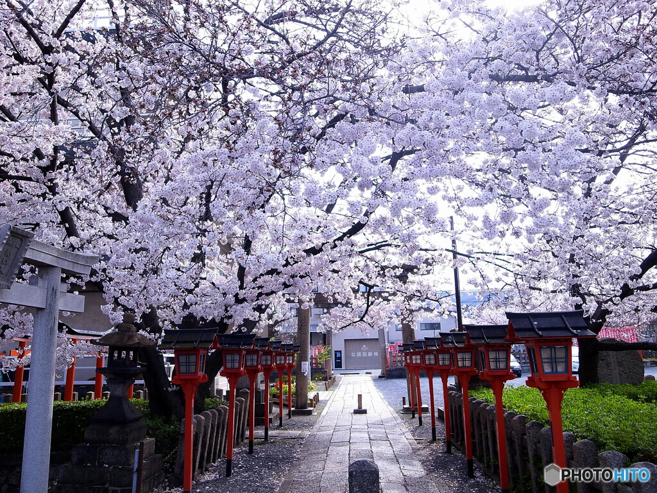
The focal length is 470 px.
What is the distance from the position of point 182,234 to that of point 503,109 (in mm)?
5087

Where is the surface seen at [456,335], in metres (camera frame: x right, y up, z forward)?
(2.55, -1.77, 9.29)

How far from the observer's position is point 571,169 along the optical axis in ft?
18.2

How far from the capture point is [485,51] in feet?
20.5

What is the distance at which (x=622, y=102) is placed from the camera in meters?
6.39

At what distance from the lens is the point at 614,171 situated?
10.5 meters

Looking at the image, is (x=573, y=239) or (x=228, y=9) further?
(x=573, y=239)

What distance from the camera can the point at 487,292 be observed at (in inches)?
503

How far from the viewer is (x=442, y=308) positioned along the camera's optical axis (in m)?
15.2

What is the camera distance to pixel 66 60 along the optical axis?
8.03 m

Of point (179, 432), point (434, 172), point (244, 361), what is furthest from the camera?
point (244, 361)

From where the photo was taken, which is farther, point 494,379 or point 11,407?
point 11,407

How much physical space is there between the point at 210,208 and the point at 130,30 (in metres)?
3.04

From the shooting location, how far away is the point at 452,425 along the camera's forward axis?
10812 mm

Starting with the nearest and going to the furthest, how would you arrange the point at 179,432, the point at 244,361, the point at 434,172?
the point at 434,172 → the point at 179,432 → the point at 244,361

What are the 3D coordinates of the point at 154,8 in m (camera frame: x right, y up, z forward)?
(-2.65, 3.64, 7.12)

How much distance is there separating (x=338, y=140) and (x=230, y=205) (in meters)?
1.92

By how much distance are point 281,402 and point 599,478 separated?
11478mm

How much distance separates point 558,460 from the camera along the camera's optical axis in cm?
454

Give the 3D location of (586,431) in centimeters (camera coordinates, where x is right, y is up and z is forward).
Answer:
(276, -198, 500)

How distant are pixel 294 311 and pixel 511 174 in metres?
30.5

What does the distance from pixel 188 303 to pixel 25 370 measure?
42.6 feet
